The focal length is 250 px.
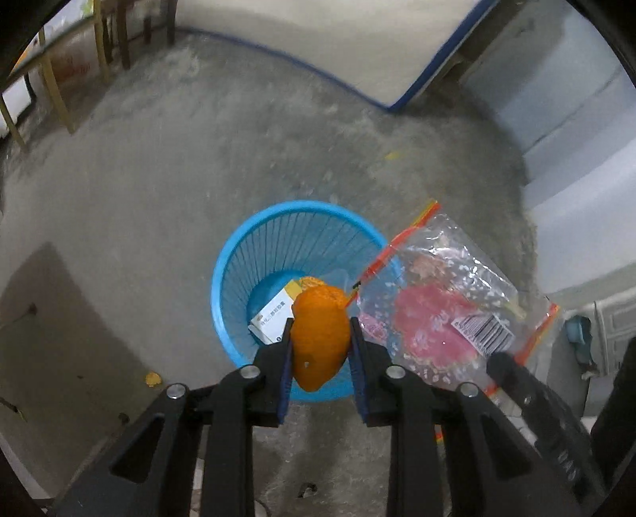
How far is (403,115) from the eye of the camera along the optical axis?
871 millimetres

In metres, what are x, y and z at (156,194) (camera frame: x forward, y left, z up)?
(0.480, 0.389, 0.178)

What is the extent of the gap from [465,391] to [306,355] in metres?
0.071

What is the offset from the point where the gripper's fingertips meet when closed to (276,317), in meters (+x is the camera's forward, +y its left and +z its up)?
(0.310, 0.075, -0.054)

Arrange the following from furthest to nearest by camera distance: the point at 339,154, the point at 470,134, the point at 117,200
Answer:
1. the point at 470,134
2. the point at 339,154
3. the point at 117,200

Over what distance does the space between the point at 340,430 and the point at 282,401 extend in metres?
0.495

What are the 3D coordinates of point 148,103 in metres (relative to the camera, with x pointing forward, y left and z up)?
(0.538, 0.576, 0.558)

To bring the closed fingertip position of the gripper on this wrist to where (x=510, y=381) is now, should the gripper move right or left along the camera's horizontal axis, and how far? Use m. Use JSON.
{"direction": "right", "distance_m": 0.125}

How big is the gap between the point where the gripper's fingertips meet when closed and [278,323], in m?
0.322

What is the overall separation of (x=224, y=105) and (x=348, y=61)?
52.3cm

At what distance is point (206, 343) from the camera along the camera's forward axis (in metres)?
0.436

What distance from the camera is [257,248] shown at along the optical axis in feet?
1.147

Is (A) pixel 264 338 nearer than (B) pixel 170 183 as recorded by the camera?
Yes

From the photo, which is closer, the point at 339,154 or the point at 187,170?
the point at 187,170

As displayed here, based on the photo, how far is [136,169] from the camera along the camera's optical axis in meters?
0.477

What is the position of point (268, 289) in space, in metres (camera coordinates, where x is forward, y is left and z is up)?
(0.464, 0.096, -0.041)

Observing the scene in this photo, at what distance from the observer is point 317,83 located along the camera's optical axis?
77.4 centimetres

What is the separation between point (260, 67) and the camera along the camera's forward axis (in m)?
0.725

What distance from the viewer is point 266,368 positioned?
86mm

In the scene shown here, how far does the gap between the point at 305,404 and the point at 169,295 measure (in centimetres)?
36.0

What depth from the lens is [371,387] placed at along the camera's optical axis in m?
0.077

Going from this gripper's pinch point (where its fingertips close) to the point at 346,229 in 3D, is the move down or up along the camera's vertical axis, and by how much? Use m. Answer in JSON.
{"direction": "up", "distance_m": 0.093}

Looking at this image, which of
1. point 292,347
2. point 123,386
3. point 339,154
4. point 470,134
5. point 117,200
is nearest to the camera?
point 292,347

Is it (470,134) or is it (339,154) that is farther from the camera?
(470,134)

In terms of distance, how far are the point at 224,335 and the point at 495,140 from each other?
193.5 cm

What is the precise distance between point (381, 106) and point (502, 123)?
152.2 centimetres

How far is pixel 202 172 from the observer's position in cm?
53.2
